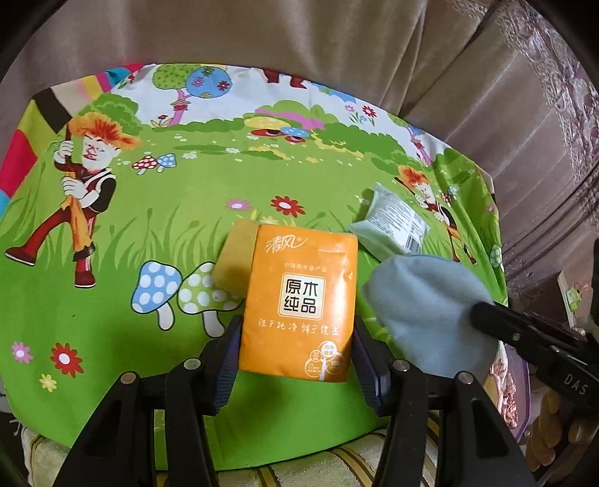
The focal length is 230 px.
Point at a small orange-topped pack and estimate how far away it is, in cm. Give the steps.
Pixel: (298, 318)
Edge pixels: (292, 377), (309, 229)
Size in the image = sqrt((309 - 292)^2 + (377 - 229)^2) = 149 px
Actual size ≈ 7.0 cm
Depth = focal length * actual size / size in the image = 230 * 7.0 / 149 = 10.8 cm
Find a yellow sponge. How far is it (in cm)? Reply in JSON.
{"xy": [231, 271], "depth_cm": 17.4}
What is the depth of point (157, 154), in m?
0.253
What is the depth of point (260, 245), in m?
0.112
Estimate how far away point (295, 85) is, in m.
0.413
